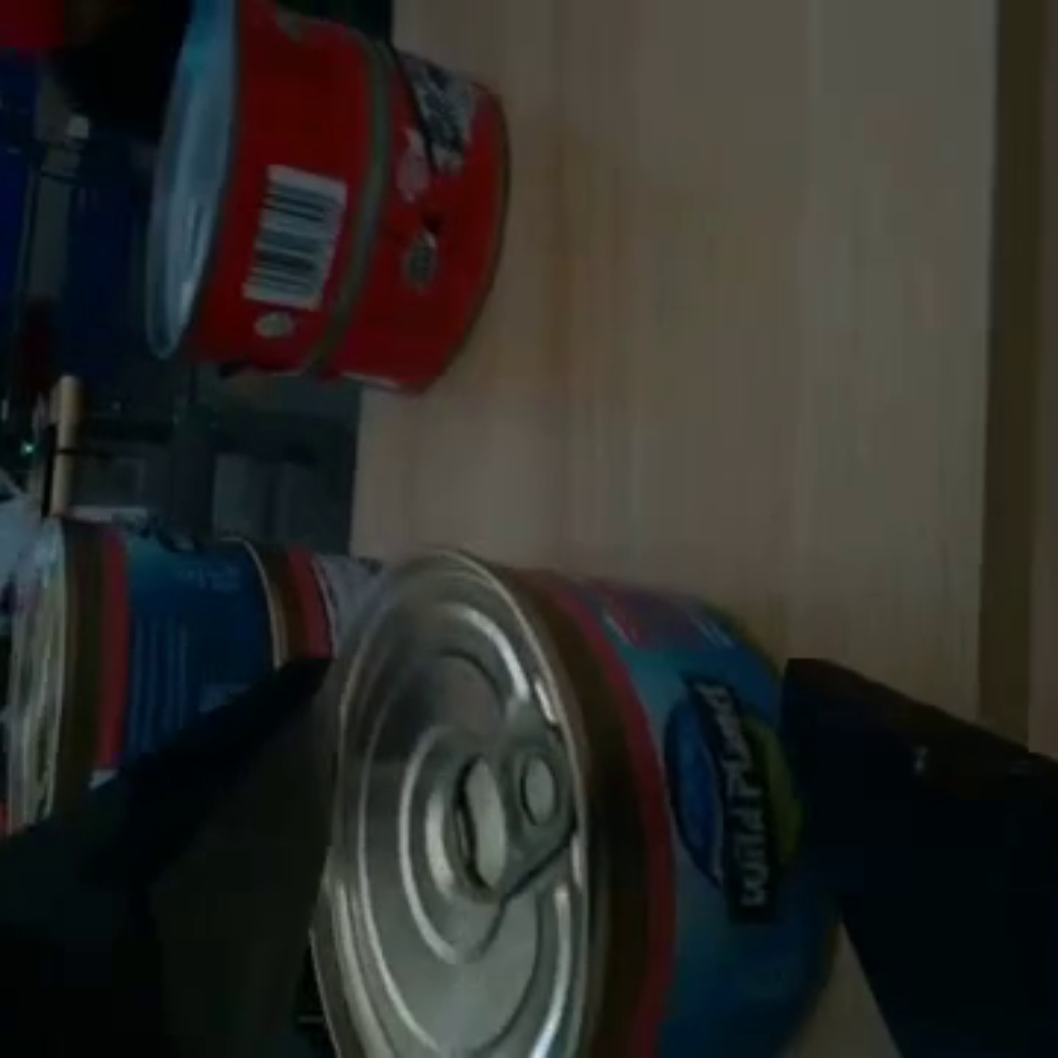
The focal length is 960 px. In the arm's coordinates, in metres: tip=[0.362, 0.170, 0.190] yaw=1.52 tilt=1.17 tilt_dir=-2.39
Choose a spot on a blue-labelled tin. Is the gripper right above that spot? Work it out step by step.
Blue-labelled tin: pixel (574, 841)
Spot straight below the gripper: (605, 705)
Offset right in the picture: about -0.002 m
Offset up in the picture: about -0.015 m
Picture right, in the arm's axes = (cos(yaw), sin(yaw)) = (cos(1.52), sin(1.52)) = (0.051, 0.999)
Picture up, in the arm's axes = (-sin(yaw), cos(yaw)) = (-0.999, 0.051)
Move = offset right * picture right + offset up * picture up = -0.002 * (0.051, 0.999) + (-0.015) * (-0.999, 0.051) = (0.015, -0.003) m
New position = tip + move = (0.362, 0.170) + (0.015, -0.003) = (0.377, 0.167) m
Distance to move = sqrt(0.015^2 + (-0.003)^2) = 0.015 m
Lined up (within 0.02 m)? 0.015 < 0.02, so yes
